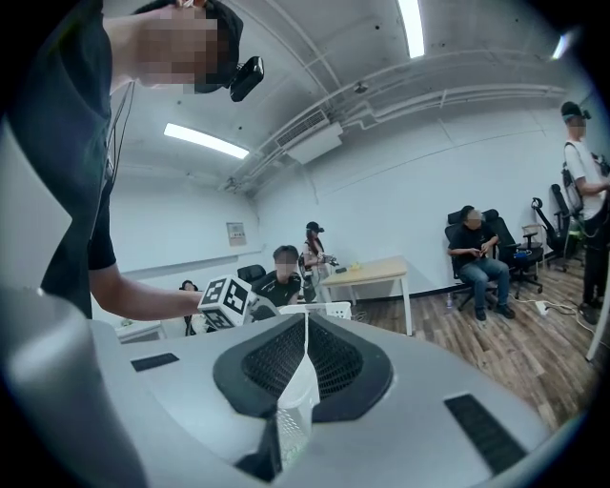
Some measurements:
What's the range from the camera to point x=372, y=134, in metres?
2.08 metres
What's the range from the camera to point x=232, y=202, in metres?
3.21 metres
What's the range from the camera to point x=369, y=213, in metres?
2.27 metres
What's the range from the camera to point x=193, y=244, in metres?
2.33 metres
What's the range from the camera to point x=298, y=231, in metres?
3.05 metres
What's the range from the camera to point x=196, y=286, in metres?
2.24 metres
